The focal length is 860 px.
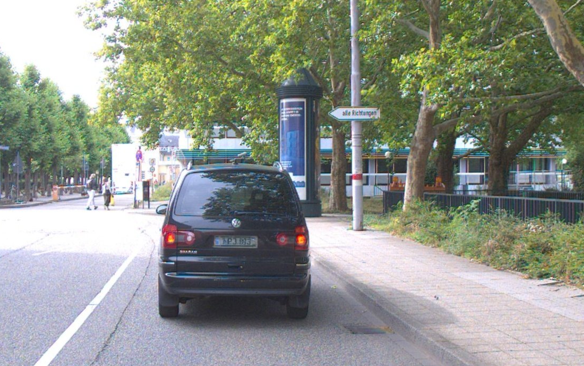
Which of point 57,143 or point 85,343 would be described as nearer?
point 85,343

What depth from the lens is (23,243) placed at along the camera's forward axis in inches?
800

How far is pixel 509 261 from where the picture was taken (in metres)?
13.6

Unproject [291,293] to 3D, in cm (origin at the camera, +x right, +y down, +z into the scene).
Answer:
(-1, 110, 895)

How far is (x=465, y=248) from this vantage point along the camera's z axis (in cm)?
1583

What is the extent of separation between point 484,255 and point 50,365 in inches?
361

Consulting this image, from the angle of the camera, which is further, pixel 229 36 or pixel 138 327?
pixel 229 36

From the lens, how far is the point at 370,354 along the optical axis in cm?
815

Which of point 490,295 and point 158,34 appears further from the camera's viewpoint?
point 158,34

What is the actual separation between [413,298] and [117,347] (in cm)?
407

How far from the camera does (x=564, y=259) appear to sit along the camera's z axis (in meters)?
11.8

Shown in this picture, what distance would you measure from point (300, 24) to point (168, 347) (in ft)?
56.3

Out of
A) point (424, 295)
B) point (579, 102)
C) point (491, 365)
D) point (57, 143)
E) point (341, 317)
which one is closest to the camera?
point (491, 365)

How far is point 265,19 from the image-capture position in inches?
1003

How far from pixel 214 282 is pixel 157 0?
21.2m

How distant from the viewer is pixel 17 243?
20.3m

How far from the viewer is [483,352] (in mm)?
7402

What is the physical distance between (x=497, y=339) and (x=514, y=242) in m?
6.48

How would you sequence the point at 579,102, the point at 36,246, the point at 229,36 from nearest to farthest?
the point at 36,246, the point at 579,102, the point at 229,36

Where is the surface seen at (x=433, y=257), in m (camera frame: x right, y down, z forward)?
(2.53, 1.27, 15.56)

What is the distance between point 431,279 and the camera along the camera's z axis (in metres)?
12.4

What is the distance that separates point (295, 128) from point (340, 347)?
2203 centimetres

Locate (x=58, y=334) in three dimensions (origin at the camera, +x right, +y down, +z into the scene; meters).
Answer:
(-2.37, 1.47, 8.57)
